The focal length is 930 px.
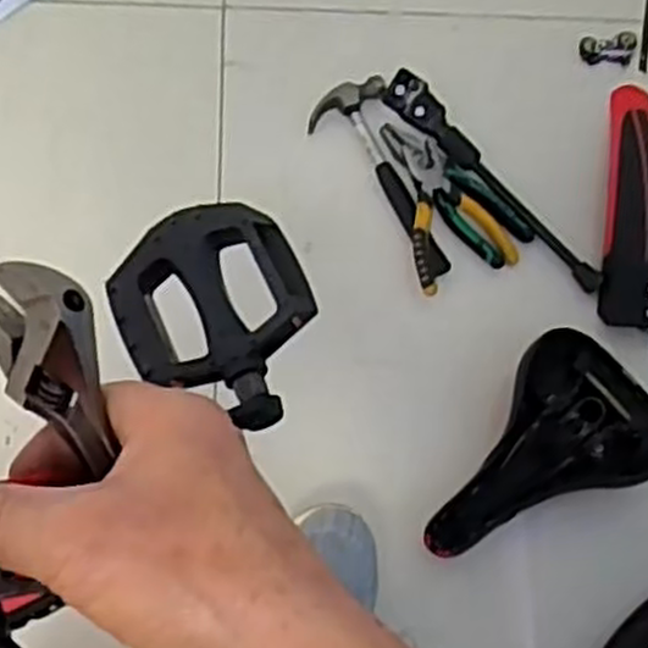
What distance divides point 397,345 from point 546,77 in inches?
13.40

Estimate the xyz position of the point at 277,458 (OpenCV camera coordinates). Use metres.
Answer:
(-0.042, 0.121, 0.833)

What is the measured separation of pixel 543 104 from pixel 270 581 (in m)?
0.836

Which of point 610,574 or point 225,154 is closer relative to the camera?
point 610,574

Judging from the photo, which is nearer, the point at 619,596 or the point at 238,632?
the point at 238,632

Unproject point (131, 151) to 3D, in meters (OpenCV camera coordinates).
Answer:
(-0.197, -0.175, 0.966)

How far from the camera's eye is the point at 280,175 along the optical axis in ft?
3.089

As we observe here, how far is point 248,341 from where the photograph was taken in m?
0.441

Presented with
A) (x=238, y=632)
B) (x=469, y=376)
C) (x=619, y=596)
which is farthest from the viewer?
(x=469, y=376)

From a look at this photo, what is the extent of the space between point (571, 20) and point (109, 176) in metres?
0.522

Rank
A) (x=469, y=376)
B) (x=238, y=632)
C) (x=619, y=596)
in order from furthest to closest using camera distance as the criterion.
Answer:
(x=469, y=376)
(x=619, y=596)
(x=238, y=632)

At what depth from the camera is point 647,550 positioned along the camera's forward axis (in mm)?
851

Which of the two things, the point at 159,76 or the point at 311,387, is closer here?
the point at 311,387

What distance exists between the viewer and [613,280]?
90.1 centimetres

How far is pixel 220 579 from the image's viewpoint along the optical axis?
0.255 meters

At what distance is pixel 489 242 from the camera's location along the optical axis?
3.004 ft

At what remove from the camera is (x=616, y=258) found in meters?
0.899

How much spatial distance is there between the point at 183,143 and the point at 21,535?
0.739 m

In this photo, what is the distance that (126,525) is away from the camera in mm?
265

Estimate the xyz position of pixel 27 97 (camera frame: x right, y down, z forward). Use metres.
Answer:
(-0.306, -0.234, 0.984)

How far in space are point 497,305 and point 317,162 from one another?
0.754ft

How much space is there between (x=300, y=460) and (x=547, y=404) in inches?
8.93

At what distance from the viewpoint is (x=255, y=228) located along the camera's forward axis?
18.44 inches
